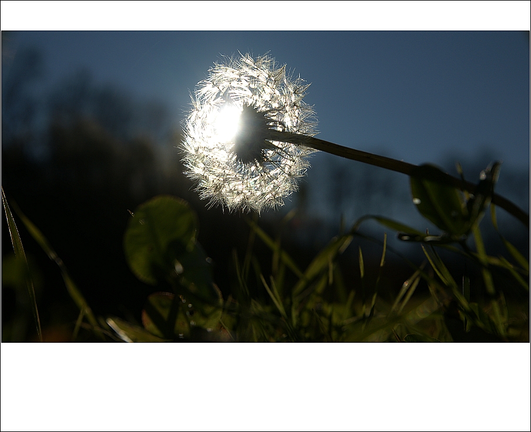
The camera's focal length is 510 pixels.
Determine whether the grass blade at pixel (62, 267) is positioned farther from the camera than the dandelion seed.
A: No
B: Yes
A
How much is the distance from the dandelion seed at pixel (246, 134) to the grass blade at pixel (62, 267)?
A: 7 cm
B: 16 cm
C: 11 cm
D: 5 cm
A
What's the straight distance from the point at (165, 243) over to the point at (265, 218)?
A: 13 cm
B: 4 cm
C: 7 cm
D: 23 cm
C
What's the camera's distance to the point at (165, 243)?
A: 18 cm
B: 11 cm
B
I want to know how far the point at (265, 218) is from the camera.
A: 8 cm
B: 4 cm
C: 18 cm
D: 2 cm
C
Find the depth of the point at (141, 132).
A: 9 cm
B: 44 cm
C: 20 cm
C
